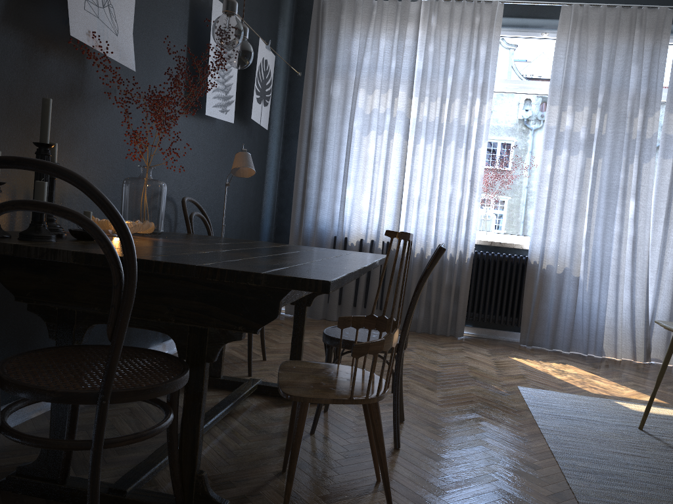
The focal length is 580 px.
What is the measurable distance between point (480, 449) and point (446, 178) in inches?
114

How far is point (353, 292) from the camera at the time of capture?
16.6 feet

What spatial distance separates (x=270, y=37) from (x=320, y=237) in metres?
1.69

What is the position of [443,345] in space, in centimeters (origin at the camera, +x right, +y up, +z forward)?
(83, -65, 450)

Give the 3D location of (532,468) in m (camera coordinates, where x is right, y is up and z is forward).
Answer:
(0.75, -0.79, 2.23)

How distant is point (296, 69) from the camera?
17.2ft

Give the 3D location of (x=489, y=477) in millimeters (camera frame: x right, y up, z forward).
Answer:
(550, -779, 2098)

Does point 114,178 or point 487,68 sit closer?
point 114,178

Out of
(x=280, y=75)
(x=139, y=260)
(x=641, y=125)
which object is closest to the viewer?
(x=139, y=260)

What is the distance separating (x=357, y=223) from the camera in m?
5.02

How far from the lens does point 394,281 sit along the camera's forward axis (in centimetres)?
496

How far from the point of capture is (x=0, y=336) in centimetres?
206

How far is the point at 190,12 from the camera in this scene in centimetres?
323

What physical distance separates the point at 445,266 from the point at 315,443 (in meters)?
2.88

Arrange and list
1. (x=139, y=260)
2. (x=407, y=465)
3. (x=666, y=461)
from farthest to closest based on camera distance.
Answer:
(x=666, y=461), (x=407, y=465), (x=139, y=260)

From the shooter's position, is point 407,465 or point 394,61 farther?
point 394,61

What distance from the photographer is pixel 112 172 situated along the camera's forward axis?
8.65 ft

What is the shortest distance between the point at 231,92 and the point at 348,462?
2504 mm

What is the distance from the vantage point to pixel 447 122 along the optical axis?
4811 millimetres

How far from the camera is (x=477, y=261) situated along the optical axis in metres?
5.04

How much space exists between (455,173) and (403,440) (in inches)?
116

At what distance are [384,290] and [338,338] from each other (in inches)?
107

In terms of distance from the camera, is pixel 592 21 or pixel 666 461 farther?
pixel 592 21
